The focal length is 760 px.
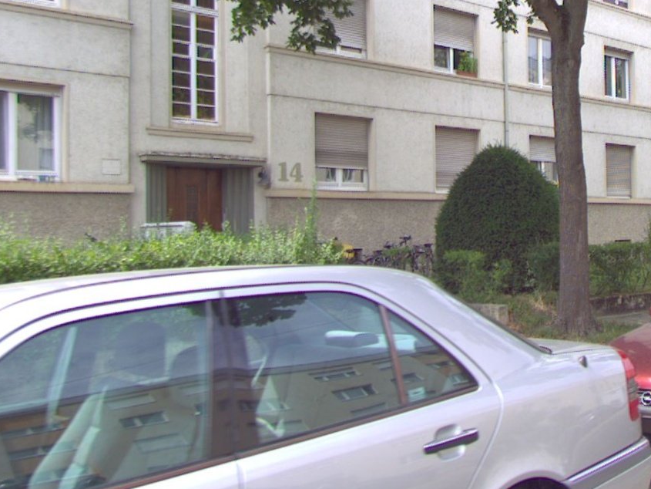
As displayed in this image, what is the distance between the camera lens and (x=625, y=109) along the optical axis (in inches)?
922

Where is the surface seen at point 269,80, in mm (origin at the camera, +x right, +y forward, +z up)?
(-1169, 16715, 3409)

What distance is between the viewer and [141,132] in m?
15.4

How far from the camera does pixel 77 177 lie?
48.0 feet

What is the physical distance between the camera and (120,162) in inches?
593

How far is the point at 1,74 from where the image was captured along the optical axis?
551 inches

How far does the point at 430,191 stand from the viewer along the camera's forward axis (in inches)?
747

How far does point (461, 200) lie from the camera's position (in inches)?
541

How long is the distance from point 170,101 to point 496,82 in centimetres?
896

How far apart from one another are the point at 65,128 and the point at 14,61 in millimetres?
1347

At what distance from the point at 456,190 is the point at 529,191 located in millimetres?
1370

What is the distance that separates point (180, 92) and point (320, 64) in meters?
3.17

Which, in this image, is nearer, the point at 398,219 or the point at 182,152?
the point at 182,152

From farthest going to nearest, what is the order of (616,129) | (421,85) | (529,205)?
(616,129)
(421,85)
(529,205)

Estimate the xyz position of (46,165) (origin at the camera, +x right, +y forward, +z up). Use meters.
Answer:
(-5.01, 14.88, 1.41)

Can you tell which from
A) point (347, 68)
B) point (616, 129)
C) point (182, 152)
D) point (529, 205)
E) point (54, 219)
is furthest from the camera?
point (616, 129)

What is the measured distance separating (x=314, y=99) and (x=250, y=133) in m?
1.75

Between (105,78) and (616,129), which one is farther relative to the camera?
(616,129)

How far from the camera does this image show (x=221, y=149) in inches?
640

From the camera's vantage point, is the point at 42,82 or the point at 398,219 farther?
the point at 398,219

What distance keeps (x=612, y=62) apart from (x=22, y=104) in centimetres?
1761

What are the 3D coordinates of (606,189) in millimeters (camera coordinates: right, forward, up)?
(8786, 22896, 1639)

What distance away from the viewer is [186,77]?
16.2m
